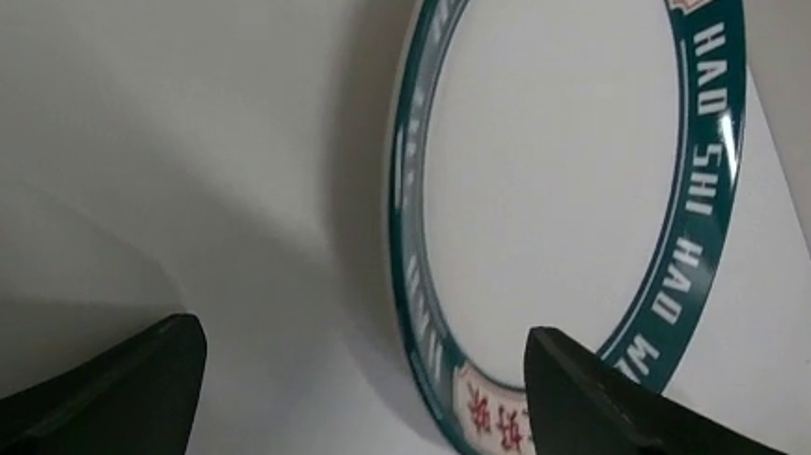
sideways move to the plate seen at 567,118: 6 centimeters to the right.
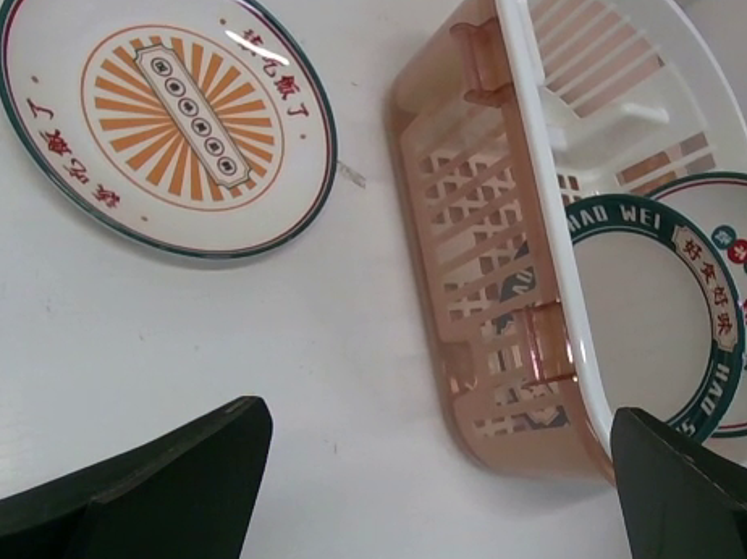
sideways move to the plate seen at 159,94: 18 centimeters to the left.
